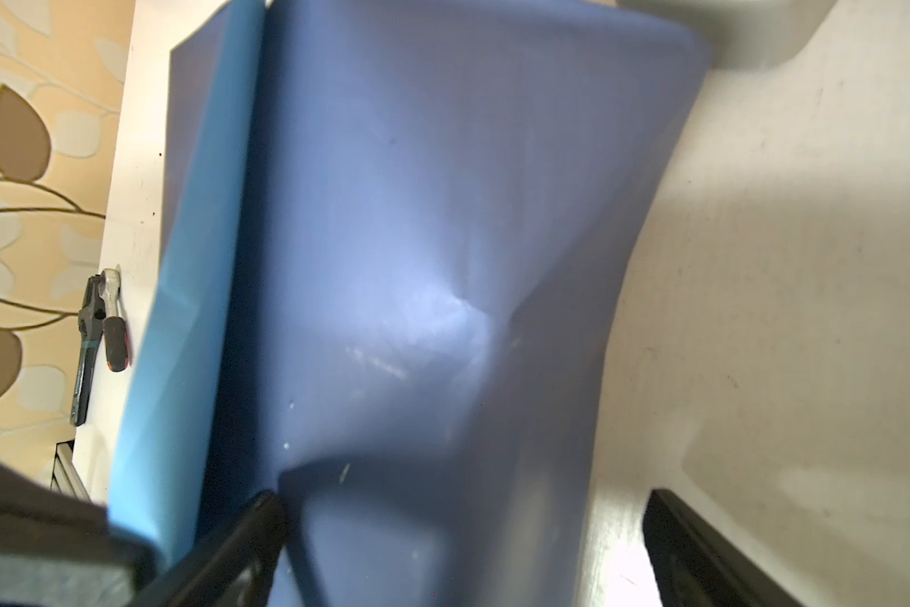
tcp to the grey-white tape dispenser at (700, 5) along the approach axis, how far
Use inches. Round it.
2 inches.

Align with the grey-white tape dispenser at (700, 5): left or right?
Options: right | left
right

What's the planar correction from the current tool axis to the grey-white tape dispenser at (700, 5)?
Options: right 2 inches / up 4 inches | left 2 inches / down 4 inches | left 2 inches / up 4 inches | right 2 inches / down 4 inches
right 2 inches / up 4 inches

